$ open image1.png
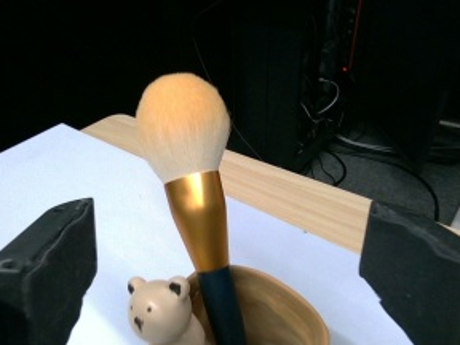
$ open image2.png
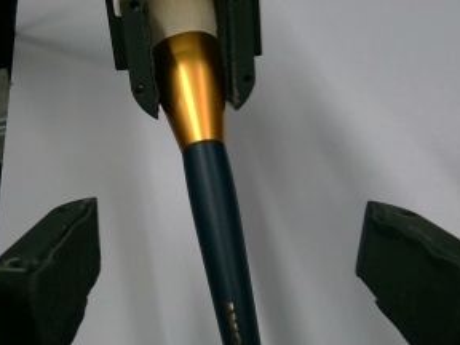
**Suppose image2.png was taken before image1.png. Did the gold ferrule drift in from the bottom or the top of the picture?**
The top.

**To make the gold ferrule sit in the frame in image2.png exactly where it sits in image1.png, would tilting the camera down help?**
No.

